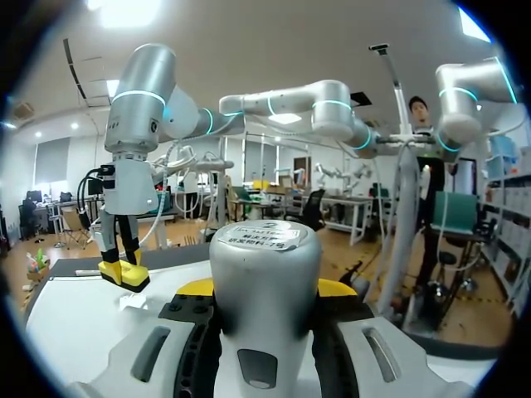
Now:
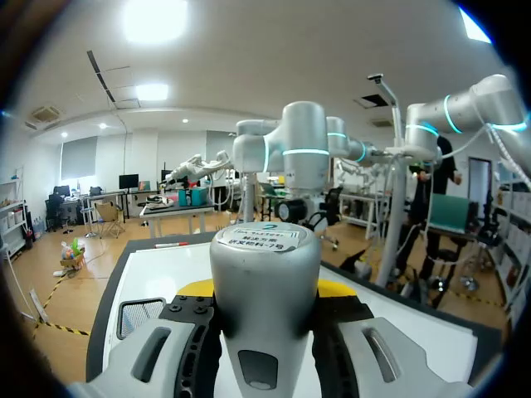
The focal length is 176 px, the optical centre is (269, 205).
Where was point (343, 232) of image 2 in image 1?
[326, 239]
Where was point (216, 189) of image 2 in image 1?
[187, 195]
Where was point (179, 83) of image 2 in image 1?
hidden
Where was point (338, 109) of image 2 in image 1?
hidden
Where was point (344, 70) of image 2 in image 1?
[328, 63]
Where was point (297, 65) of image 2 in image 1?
[277, 58]
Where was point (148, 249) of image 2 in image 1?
[68, 277]
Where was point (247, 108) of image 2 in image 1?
hidden
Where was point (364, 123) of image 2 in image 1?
hidden
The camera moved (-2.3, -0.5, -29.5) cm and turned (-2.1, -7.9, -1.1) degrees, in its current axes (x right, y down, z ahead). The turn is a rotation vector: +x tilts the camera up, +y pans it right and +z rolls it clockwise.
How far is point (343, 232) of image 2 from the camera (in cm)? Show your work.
Match in image 1: (326, 239)
Lens distortion: too large to triangulate
Estimated depth ~ 313.8 cm
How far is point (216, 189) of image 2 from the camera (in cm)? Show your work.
Match in image 1: (187, 195)
Lens distortion: too large to triangulate
Estimated depth ~ 462.1 cm
